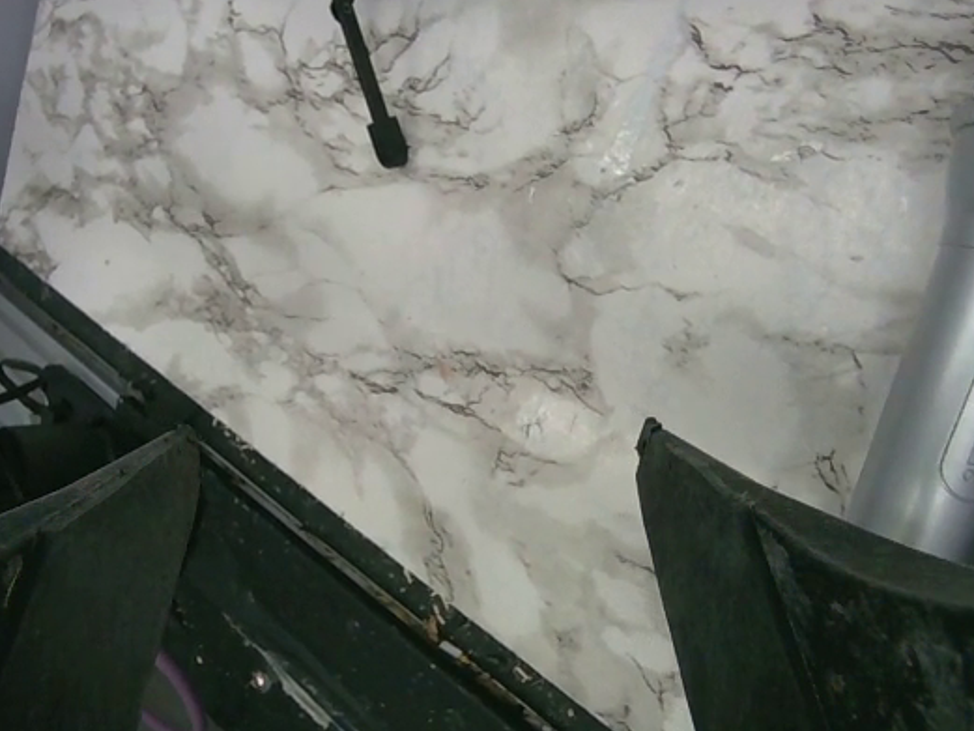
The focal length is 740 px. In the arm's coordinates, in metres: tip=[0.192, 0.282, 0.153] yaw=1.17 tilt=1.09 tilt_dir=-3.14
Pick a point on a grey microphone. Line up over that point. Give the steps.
Grey microphone: pixel (958, 415)
Spot straight below the gripper: (668, 431)
Error right in the image ≈ 0.087 m
Error up in the image ≈ 0.005 m
Image right, in the arm's axes = (cos(yaw), sin(yaw)) = (cos(1.17), sin(1.17)) = (0.390, 0.921)
Image up, in the arm's axes = (-sin(yaw), cos(yaw)) = (-0.921, 0.390)
Move = error right × image right + error up × image up = 0.087 × (0.390, 0.921) + 0.005 × (-0.921, 0.390) = (0.029, 0.082) m
New position = tip + move = (0.192, 0.282) + (0.029, 0.082) = (0.221, 0.364) m
Length of the move = √(0.029² + 0.082²) = 0.087 m
Already lined up (within 0.02 m)? 0.087 ≥ 0.02, so no
